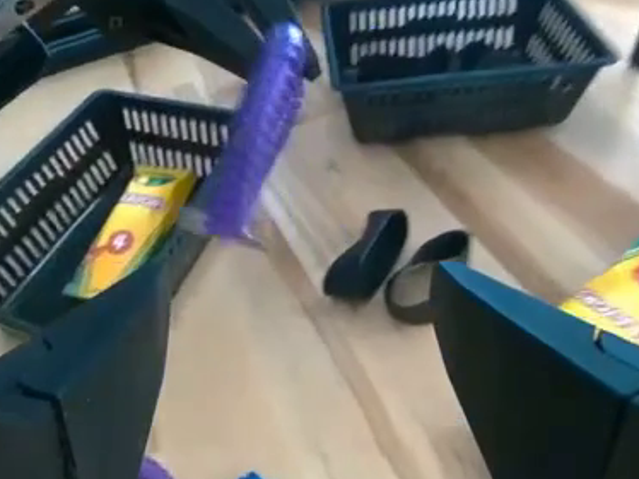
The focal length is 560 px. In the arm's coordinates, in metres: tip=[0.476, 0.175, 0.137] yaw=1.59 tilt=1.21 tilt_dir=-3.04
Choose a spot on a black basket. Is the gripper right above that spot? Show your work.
Black basket: at (462, 59)
Going straight down, the gripper lands: below the picture
Gap right in the picture ≈ 0.106 m
Gap up in the picture ≈ 0.283 m
Picture right, in the arm's axes = (cos(yaw), sin(yaw)) = (cos(1.59), sin(1.59)) = (-0.019, 1.000)
Picture up, in the arm's axes = (-sin(yaw), cos(yaw)) = (-1.000, -0.019)
Move = gap right × picture right + gap up × picture up = 0.106 × (-0.019, 1.000) + 0.283 × (-1.000, -0.019) = (-0.285, 0.101) m
New position = tip + move = (0.476, 0.175) + (-0.285, 0.101) = (0.191, 0.276) m
Distance to move = √((-0.285)² + 0.101²) = 0.302 m
Lined up (within 0.02 m)? 0.302 ≥ 0.02, so no
